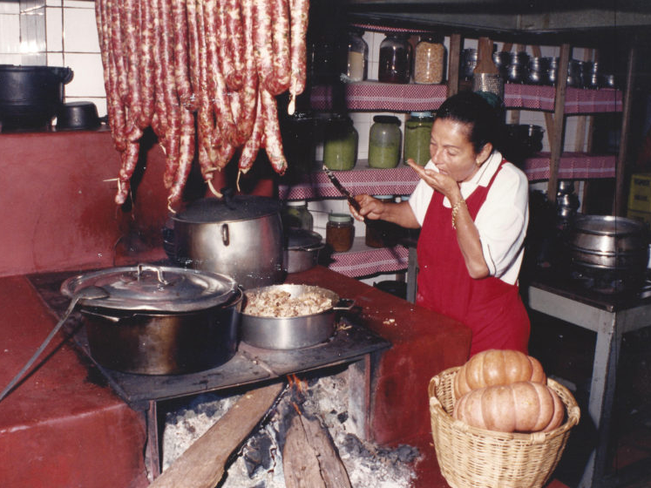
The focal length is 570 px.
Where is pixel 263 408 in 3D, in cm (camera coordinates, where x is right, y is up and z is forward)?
(-23, -62, 214)

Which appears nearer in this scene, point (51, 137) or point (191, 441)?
point (191, 441)

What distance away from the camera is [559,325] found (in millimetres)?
6163

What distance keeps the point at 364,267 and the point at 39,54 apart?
2747 mm

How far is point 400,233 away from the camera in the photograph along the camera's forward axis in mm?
4898

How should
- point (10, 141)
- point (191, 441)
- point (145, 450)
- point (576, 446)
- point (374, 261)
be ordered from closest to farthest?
point (145, 450), point (191, 441), point (10, 141), point (576, 446), point (374, 261)

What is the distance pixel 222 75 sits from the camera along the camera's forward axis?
197 cm

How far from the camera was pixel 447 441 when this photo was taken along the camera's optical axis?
1777 millimetres

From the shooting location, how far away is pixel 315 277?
120 inches

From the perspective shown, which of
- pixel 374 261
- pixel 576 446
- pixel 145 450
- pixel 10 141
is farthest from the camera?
pixel 374 261

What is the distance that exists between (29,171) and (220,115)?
4.52ft

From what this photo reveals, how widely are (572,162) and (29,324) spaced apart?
202 inches

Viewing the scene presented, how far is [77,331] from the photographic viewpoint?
2.25m

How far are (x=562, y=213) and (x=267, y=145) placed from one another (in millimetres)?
4314

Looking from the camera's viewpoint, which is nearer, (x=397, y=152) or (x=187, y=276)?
(x=187, y=276)

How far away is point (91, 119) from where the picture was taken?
3.08 meters

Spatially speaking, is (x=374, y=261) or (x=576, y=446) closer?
(x=576, y=446)

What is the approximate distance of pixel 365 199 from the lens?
3.22 meters

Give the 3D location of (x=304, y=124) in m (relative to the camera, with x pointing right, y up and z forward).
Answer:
(-0.17, 0.94, 4.49)

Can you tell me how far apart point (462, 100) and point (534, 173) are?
316 centimetres

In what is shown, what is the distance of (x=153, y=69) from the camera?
90.8 inches

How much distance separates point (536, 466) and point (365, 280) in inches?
153

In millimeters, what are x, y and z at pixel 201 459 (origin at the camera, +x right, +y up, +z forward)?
(-400, -697, 1838)
